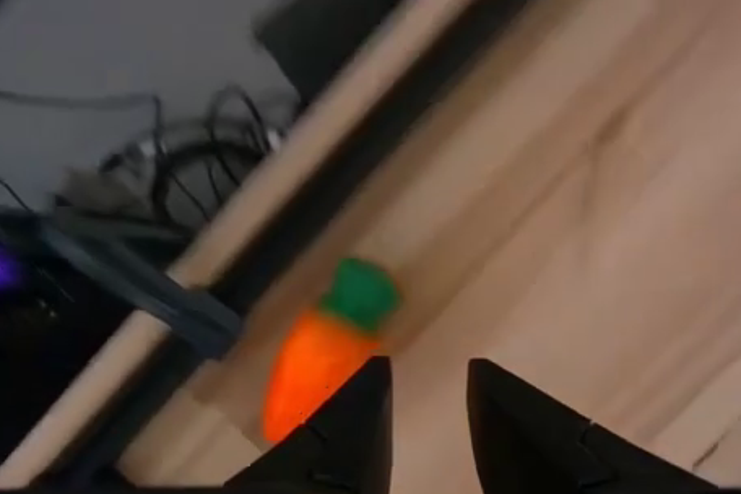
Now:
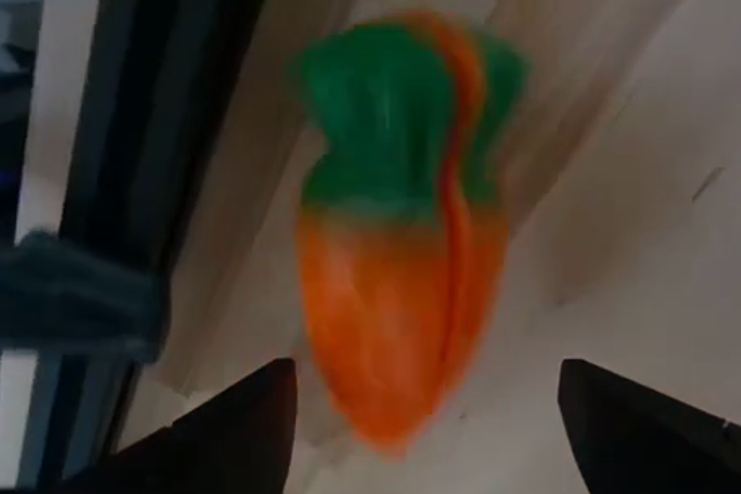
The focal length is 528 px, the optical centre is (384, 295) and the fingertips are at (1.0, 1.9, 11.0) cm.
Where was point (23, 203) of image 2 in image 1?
[179, 274]
